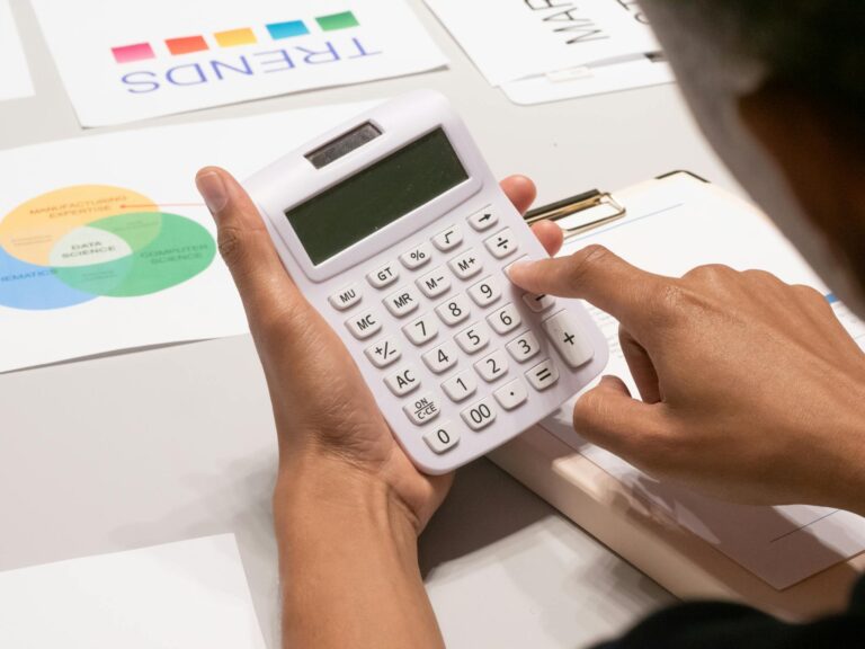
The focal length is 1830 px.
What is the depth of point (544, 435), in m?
0.693
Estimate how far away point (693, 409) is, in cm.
63.9
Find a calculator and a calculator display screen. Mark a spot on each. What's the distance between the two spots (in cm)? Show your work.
Calculator: at (427, 281), depth ≈ 69.2 cm
Calculator display screen: at (377, 196), depth ≈ 69.7 cm
Gap in the image plane ≈ 3.7 cm
Depth gap = 69.7 − 69.2 = 0.5 cm
Distance = √(gap in the image plane² + depth gap²) = √(3.7² + 0.5²) = 3.7 cm
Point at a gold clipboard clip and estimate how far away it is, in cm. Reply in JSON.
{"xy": [579, 212], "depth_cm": 78.0}
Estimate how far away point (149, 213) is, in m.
0.835
